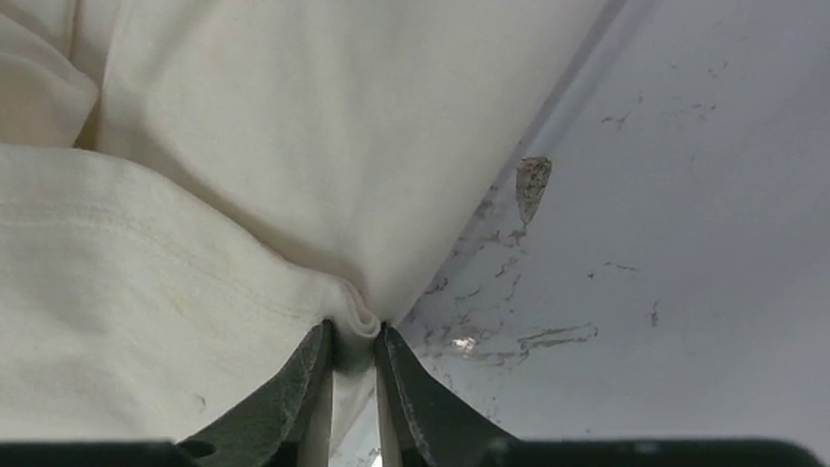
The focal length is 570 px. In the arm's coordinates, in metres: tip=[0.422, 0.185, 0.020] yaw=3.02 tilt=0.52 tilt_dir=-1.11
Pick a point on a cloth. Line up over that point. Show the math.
Cloth: pixel (323, 79)
Where the gripper would land: (353, 342)
Offset right in the picture ≈ -0.004 m
Offset up in the picture ≈ 0.066 m
Picture right, in the arm's axes = (cos(yaw), sin(yaw)) = (cos(3.02), sin(3.02)) = (-0.993, 0.121)
Picture up, in the arm's axes = (-sin(yaw), cos(yaw)) = (-0.121, -0.993)
Move = offset right × picture right + offset up × picture up = -0.004 × (-0.993, 0.121) + 0.066 × (-0.121, -0.993) = (-0.004, -0.066) m
New position = tip + move = (0.422, 0.185) + (-0.004, -0.066) = (0.418, 0.119) m
Length of the move = √((-0.004)² + (-0.066)²) = 0.066 m
Lined up before the move (within 0.02 m)? 0.066 ≥ 0.02, so no
